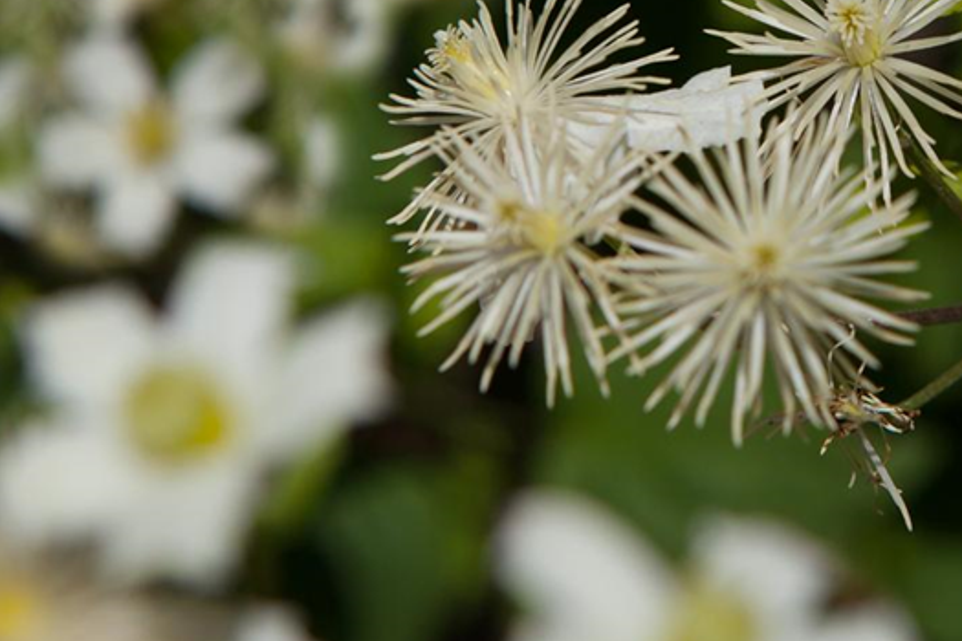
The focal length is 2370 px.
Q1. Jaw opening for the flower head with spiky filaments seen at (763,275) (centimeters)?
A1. 2.3 centimeters

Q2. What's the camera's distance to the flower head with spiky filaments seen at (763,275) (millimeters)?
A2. 182 millimeters

